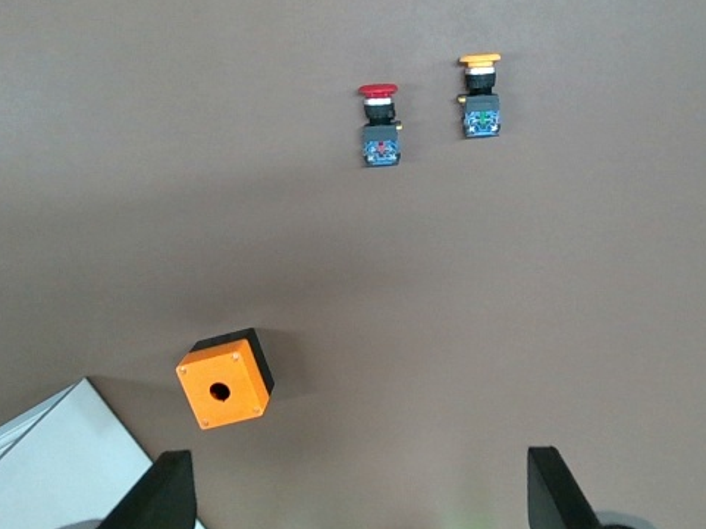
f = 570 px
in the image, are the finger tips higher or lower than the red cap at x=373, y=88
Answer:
lower
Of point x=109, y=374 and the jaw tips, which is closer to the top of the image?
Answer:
point x=109, y=374
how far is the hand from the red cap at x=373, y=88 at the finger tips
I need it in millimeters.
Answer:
approximately 433 mm
